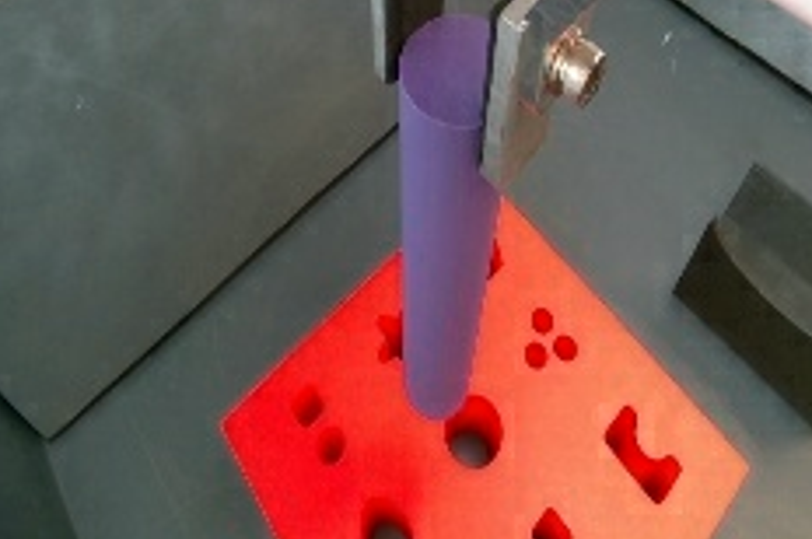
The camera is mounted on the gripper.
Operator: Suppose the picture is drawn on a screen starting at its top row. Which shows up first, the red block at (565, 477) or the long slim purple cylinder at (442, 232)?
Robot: the long slim purple cylinder
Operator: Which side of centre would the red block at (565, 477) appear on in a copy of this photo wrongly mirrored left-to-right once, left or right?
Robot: left
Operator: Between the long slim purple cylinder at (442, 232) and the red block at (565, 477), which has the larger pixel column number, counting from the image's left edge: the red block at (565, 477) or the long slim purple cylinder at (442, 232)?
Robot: the red block
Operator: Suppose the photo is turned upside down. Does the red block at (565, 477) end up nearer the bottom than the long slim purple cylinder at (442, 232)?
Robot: no
